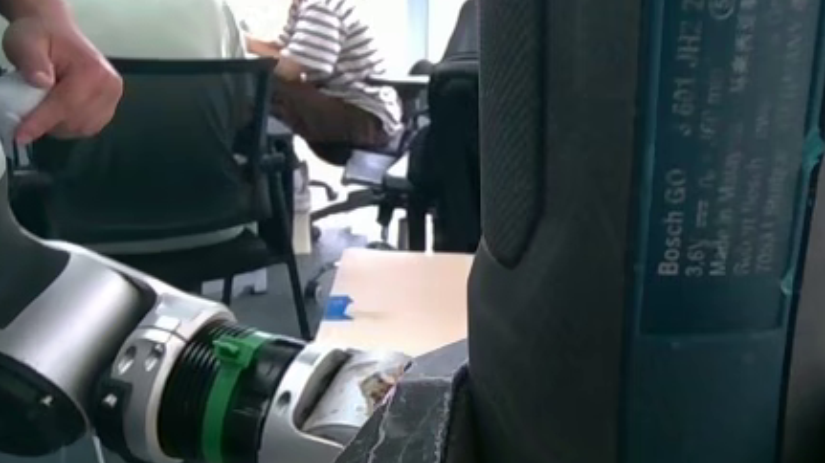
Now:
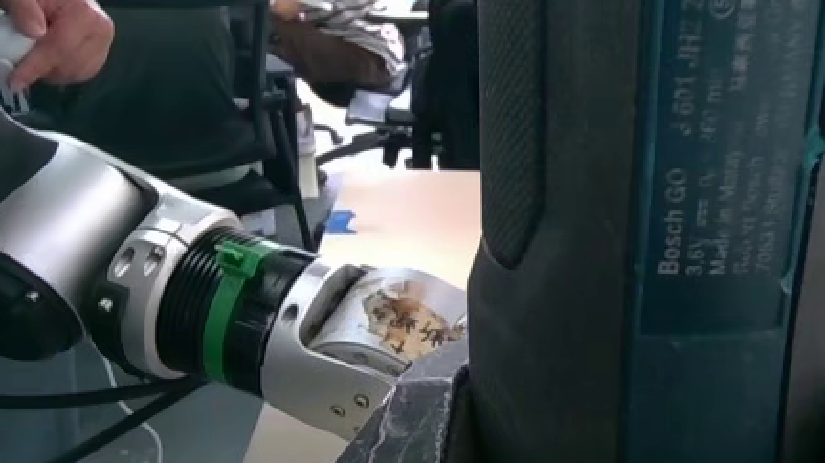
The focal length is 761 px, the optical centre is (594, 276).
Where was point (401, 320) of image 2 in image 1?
hidden
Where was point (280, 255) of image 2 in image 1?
moved
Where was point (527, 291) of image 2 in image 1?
on the gripper
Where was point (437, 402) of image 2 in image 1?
on the gripper
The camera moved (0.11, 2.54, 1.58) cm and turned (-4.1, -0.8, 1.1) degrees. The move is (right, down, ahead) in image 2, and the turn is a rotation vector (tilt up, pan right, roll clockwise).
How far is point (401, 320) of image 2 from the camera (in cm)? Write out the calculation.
In image 1: hidden, so can't triangulate
Depth by eye ≈ 25.5 cm
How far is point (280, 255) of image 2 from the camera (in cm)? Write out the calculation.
In image 1: it moved, so can't triangulate
Depth by eye ≈ 26.6 cm
